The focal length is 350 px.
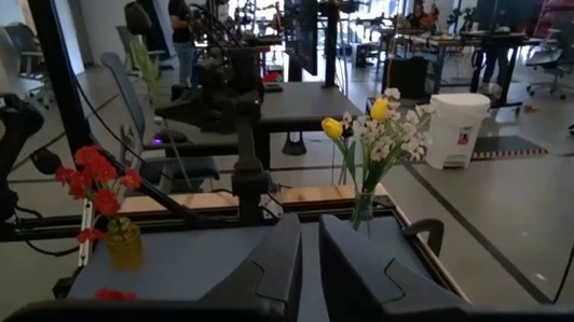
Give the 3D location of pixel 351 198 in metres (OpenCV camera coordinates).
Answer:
(0.176, 0.104, 0.971)

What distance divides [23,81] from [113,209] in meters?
5.581

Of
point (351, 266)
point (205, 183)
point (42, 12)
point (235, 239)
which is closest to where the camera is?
point (351, 266)

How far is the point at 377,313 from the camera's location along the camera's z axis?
0.062 meters

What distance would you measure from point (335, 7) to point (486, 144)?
2898mm

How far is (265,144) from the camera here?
130.0 cm

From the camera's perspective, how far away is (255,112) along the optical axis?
2.332 ft

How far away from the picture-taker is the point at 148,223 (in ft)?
2.840

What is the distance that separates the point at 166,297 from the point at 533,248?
2.283 meters

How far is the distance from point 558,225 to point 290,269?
2.920m

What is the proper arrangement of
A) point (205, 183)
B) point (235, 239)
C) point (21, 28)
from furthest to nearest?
point (21, 28)
point (205, 183)
point (235, 239)

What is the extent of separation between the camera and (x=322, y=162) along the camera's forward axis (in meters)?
3.189

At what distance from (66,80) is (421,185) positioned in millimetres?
2666

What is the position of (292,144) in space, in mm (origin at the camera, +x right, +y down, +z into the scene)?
(56, -159, 3471)

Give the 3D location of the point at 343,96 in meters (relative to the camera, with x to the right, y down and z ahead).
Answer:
(0.238, -0.273, 1.492)

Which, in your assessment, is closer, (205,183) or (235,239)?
(235,239)

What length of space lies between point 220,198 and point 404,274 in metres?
0.945

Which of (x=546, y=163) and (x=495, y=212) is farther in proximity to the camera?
(x=546, y=163)

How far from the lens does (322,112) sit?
1273mm

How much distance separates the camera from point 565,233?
7.423 feet

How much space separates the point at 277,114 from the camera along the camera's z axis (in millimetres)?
1249

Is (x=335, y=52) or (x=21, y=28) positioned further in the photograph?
(x=21, y=28)

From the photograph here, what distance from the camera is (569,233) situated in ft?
7.422
